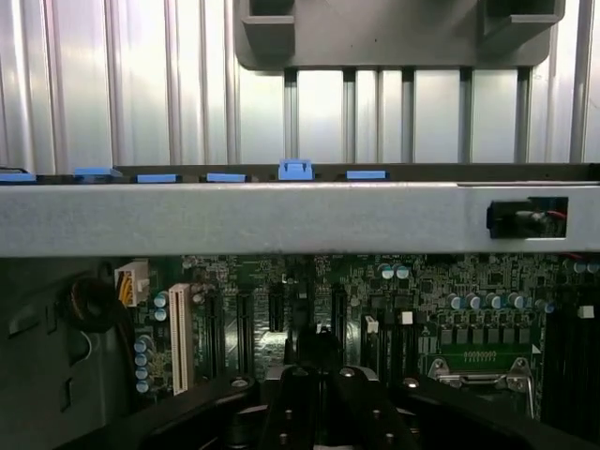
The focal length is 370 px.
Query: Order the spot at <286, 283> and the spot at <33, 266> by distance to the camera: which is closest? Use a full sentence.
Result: Between the spot at <286, 283> and the spot at <33, 266>, the one more in the foreground is the spot at <33, 266>.
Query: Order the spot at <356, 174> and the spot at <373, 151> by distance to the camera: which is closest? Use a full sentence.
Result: Between the spot at <356, 174> and the spot at <373, 151>, the one more in the foreground is the spot at <356, 174>.
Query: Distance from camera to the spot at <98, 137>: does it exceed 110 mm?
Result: Yes.
